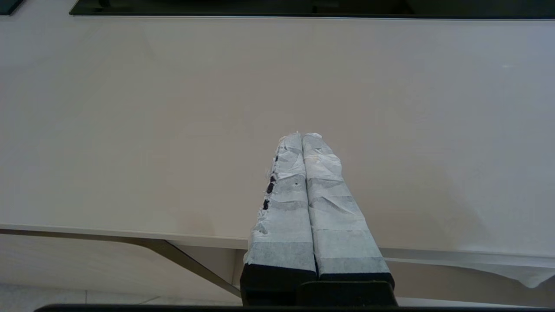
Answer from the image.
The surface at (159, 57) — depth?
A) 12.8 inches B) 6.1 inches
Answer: A
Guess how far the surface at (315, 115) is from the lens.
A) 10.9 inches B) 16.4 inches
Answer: A
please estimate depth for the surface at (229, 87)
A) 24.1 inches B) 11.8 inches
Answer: B
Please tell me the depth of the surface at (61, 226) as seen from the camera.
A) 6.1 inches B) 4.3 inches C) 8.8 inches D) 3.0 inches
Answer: C
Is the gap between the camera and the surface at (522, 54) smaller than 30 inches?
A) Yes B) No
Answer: A
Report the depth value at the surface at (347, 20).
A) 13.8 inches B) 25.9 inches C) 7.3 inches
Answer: A
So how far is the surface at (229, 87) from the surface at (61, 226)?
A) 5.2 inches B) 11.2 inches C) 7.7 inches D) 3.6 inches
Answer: C
